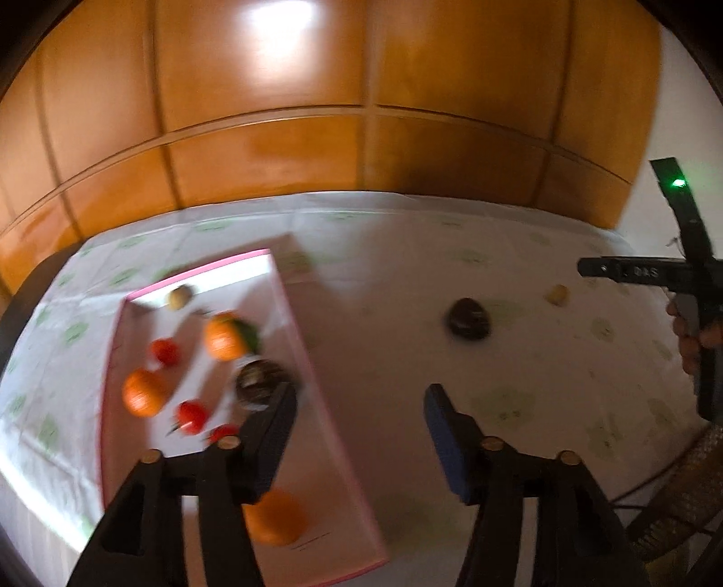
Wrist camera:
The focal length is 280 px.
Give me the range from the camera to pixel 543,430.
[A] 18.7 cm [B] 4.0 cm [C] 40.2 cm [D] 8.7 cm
A
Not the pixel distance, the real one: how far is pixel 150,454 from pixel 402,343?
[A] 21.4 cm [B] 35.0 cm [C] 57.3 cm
A
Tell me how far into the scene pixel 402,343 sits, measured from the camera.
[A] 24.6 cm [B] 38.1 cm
A
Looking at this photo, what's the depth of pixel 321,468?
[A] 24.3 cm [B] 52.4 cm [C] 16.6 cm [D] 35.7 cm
C
